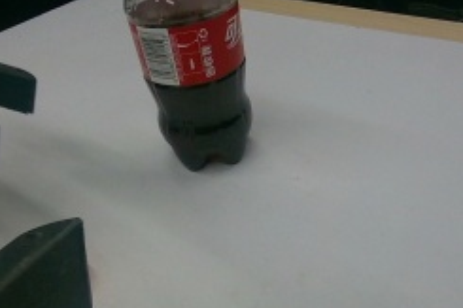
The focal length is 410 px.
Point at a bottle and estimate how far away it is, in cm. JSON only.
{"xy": [180, 12], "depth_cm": 21.0}
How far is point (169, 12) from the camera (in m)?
0.210
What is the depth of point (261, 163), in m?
0.284
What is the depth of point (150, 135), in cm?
32.5
